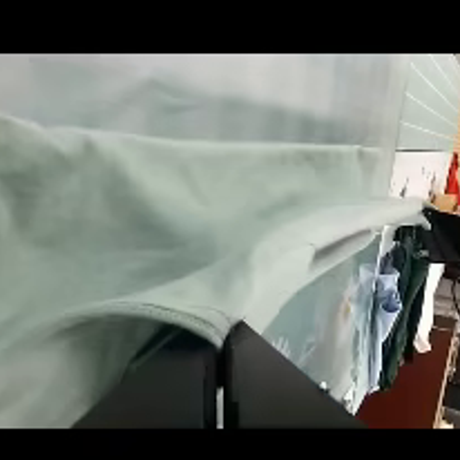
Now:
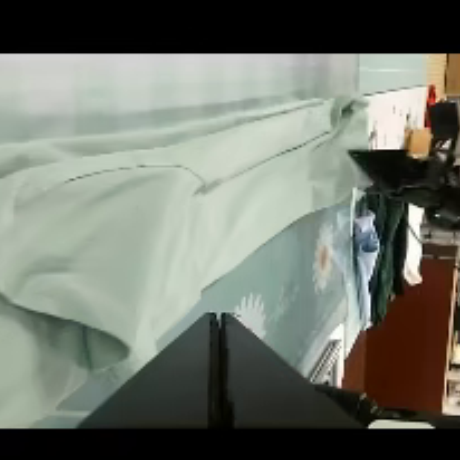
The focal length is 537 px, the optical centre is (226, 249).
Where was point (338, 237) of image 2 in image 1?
[359, 292]
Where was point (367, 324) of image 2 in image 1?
[374, 387]
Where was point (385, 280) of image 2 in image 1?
[399, 343]
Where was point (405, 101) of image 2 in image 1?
[432, 164]
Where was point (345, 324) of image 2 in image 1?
[355, 384]
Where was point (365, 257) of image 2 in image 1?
[383, 317]
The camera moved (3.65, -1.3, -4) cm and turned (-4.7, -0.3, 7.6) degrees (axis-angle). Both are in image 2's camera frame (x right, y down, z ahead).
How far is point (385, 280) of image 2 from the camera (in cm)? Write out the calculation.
In image 1: (399, 343)
Lens distortion: small
Corrected for the turn = (399, 343) rotated by (4.7, 0.3, -7.6) degrees = (408, 275)
Shift in x = 408 - 385 = 23 px
Pixels from centre = 408 - 226 = 182 px
Depth = (focal length * move right - pixels from centre * move ahead) / shift = (537 * 3.65 - 182 * (-4)) / 23 = (1960.05 - (-728)) / 23 = 2688.05 / 23 = 116.9 cm
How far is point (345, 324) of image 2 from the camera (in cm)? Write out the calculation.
In image 1: (355, 384)
Lens distortion: small
Corrected for the turn = (355, 384) rotated by (4.7, 0.3, -7.6) degrees = (370, 320)
Shift in x = 370 - 345 = 25 px
Pixels from centre = 370 - 226 = 144 px
Depth = (focal length * move right - pixels from centre * move ahead) / shift = (537 * 3.65 - 144 * (-4)) / 25 = (1960.05 - (-576)) / 25 = 2536.05 / 25 = 101.4 cm
